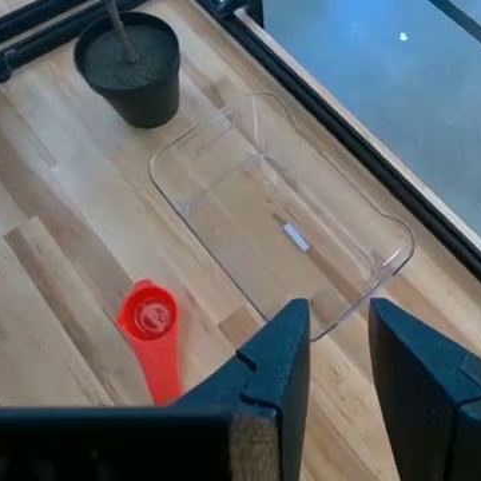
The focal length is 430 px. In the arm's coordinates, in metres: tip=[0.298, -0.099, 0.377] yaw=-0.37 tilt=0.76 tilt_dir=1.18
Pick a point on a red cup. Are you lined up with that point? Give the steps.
Red cup: pixel (148, 315)
Spot straight below the gripper: (304, 400)
Gap right in the picture ≈ -0.174 m
Gap up in the picture ≈ 0.087 m
Picture right, in the arm's axes = (cos(yaw), sin(yaw)) = (cos(-0.37), sin(-0.37)) = (0.932, -0.362)
Picture up, in the arm's axes = (-sin(yaw), cos(yaw)) = (0.362, 0.932)
Move = gap right × picture right + gap up × picture up = -0.174 × (0.932, -0.362) + 0.087 × (0.362, 0.932) = (-0.131, 0.144) m
Target = tip + move = (0.298, -0.099) + (-0.131, 0.144) = (0.167, 0.045) m
Length of the move = √((-0.131)² + 0.144²) = 0.195 m
Lined up (within 0.02 m)? 0.195 ≥ 0.02, so no
